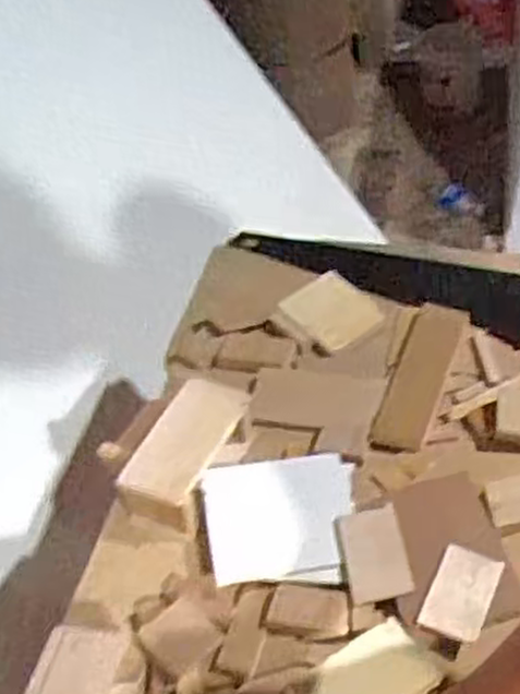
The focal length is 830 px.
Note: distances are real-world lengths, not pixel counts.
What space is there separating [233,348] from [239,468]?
17.5 centimetres

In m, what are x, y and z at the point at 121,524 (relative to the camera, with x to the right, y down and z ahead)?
(-0.127, 0.170, 0.803)

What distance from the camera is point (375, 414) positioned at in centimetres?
82.2

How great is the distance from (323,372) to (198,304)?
0.538 ft

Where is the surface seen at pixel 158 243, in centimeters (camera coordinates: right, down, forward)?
(-16.2, -16.7, 151.1)

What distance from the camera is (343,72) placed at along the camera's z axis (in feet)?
7.743

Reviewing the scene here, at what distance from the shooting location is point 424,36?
2.566 m

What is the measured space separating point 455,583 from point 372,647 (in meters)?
0.087

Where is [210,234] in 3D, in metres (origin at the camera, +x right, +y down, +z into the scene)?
(-0.077, -0.194, 1.573)

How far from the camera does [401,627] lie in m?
0.640

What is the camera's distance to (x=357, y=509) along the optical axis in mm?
736

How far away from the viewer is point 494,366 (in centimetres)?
83.2

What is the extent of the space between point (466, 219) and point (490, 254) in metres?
0.370

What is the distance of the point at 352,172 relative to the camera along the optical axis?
7.422 ft

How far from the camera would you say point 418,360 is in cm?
86.6

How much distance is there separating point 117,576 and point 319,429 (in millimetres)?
232

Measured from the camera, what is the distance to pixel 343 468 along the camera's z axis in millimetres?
773

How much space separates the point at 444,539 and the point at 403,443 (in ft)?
0.434
